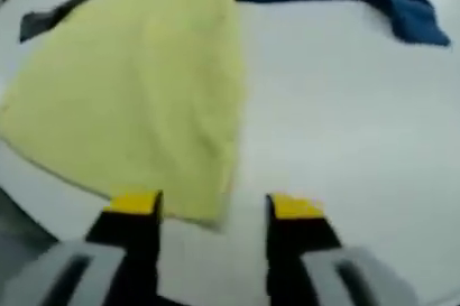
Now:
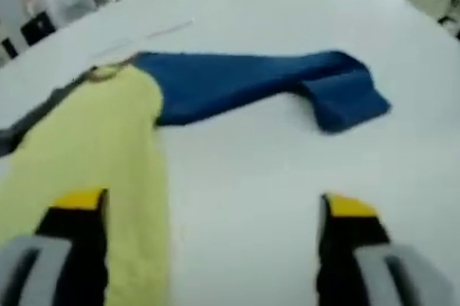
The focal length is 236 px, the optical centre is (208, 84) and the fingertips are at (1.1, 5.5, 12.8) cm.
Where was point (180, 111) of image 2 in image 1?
out of view
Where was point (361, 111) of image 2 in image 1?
[428, 36]
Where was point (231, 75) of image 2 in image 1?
out of view
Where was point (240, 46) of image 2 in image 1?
out of view
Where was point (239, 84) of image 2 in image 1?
out of view
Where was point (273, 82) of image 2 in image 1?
out of view
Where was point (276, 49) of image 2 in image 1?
out of view
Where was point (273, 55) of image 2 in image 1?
out of view
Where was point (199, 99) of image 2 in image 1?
out of view
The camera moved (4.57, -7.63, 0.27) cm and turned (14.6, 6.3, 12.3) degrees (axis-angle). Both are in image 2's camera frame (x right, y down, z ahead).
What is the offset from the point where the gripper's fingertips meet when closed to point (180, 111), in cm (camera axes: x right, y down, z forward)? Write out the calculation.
In image 1: out of view, so can't triangulate
Depth by eye ≈ 26.8 cm
Right of the camera = (x - centre x) · depth / focal length = (180 - 208) · 26.8 / 236 = -3.2 cm
Down from the camera = (y - centre y) · depth / focal length = (111 - 84) · 26.8 / 236 = 3.1 cm
From the fingertips = (right, down, depth) - fingertips = (-3.2, 3.1, 26.8) - (1.1, 5.5, 12.8) = (-4.3, -2.4, 14.0) cm
Between the fingers? no
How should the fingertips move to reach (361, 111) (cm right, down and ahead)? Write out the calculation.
In image 1: (428, 36)
Lens distortion: too large to triangulate
Depth by eye ≈ 19.0 cm
Right of the camera ≈ 14.6 cm
Down from the camera ≈ 2.6 cm
From the fingertips = (right, down, depth) - fingertips = (14.6, 2.6, 19.0) - (1.1, 5.5, 12.8) = (13.5, -2.9, 6.2) cm
Between the fingers? no
